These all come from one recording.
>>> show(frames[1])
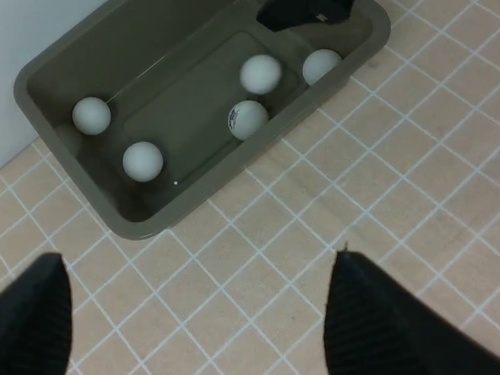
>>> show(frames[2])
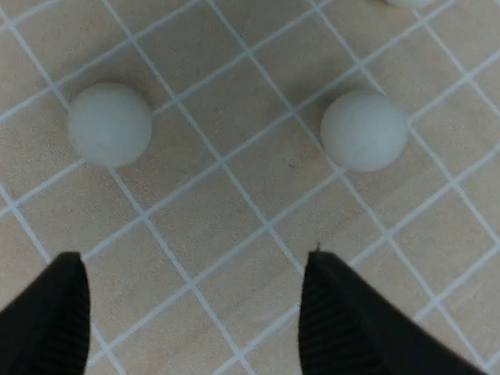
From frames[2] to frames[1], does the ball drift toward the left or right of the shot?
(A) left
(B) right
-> A
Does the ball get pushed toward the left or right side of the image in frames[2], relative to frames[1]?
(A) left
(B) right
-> B
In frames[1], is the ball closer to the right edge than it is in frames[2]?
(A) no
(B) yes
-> A
